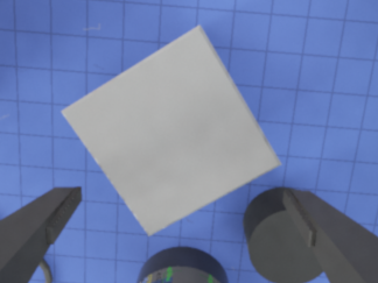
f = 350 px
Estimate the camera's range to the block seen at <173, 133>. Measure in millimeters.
Roughly 104 millimeters.
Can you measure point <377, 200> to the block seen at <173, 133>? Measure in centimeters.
Roughly 11.3 centimeters.
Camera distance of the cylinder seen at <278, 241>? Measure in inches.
Roughly 5.7 inches.
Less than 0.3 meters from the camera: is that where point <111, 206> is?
Yes.
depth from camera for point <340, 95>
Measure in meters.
Roughly 0.147 meters.
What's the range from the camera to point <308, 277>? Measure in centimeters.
Roughly 15.1 centimeters.
